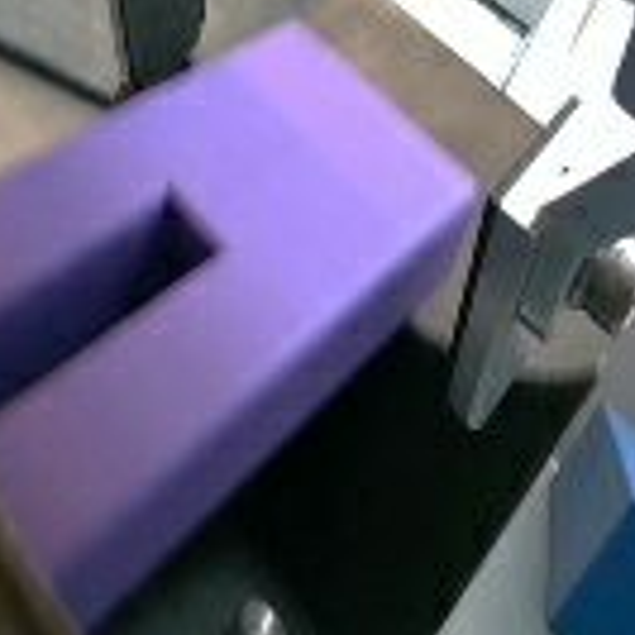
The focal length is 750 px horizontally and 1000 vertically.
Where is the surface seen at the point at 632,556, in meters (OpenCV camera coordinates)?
(0.113, 0.065, 0.274)

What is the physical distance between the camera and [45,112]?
321mm

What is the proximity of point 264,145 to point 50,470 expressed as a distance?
0.07 m

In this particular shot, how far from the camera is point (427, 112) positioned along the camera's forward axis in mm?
603

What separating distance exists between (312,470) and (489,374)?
0.145 feet

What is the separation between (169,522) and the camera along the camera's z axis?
0.348 ft

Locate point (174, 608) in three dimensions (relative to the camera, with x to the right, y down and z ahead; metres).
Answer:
(-0.026, 0.039, 0.131)

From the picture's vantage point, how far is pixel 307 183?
0.14 m

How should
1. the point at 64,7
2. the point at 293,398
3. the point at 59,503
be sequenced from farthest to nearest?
the point at 64,7 > the point at 293,398 > the point at 59,503

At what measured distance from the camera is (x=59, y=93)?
0.35m

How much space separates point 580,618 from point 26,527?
24.0cm

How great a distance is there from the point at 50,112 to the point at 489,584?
23.6cm

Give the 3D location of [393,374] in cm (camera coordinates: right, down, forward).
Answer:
(1.5, 0.9, 15.1)

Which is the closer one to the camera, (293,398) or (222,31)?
(293,398)

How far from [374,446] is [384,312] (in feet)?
0.09

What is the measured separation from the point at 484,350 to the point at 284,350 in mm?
36

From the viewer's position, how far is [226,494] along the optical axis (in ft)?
0.38

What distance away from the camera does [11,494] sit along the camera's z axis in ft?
0.30

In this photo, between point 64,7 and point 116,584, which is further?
point 64,7

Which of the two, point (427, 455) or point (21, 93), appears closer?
point (427, 455)

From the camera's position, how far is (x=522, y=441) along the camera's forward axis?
0.14 meters

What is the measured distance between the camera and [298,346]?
0.12 m

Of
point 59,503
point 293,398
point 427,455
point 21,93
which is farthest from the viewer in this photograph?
point 21,93
